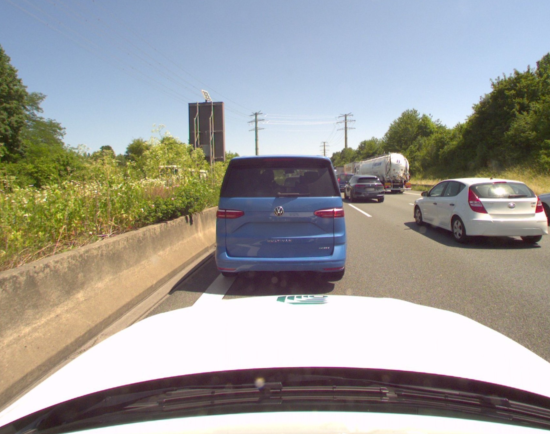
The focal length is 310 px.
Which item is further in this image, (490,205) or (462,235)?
(462,235)

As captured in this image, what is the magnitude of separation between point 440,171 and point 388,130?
30208mm

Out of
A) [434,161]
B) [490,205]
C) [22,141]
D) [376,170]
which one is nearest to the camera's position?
[490,205]

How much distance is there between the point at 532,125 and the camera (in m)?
26.8

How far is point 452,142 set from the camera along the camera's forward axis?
127 ft

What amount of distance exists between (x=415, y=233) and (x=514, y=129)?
2910 centimetres

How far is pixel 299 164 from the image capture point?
4247 mm

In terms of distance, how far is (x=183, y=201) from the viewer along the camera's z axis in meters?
6.37

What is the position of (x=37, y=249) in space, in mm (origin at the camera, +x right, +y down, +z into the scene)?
(-2309, 286, 3328)

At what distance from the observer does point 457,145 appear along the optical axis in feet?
125

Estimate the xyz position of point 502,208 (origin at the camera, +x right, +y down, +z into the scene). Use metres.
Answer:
(4.71, -0.16, 6.19)

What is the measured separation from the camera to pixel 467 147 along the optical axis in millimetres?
36446

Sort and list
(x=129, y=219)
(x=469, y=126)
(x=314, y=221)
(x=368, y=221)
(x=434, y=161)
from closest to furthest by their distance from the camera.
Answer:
(x=314, y=221) < (x=129, y=219) < (x=368, y=221) < (x=469, y=126) < (x=434, y=161)

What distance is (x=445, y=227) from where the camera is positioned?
7.70m

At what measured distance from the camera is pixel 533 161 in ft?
84.3

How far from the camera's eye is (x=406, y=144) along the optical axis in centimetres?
6430

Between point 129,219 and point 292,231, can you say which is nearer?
point 292,231

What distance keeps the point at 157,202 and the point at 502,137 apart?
35.7 meters

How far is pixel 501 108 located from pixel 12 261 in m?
39.4

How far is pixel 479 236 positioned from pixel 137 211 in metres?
6.70

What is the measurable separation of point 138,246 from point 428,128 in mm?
65869

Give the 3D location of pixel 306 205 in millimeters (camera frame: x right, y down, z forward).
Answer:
(441, -164, 4224)

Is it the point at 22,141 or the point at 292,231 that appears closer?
the point at 292,231
